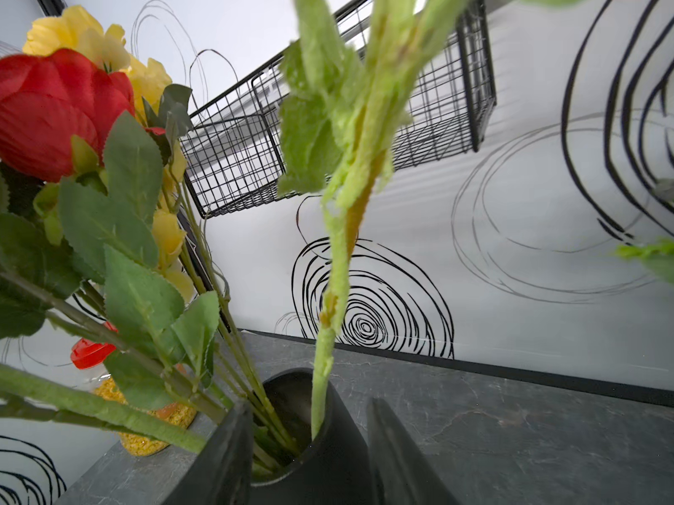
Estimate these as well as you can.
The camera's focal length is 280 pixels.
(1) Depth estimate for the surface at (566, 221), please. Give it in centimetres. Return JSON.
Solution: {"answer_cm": 32.2}
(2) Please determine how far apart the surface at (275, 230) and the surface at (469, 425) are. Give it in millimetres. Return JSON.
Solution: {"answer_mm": 413}
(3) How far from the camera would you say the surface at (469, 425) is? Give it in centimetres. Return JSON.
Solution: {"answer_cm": 34.6}
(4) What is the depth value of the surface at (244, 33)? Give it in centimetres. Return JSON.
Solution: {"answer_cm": 37.9}
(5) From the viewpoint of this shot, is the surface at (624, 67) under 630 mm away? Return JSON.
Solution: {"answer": true}
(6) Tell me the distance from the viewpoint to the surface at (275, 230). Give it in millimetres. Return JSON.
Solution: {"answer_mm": 550}
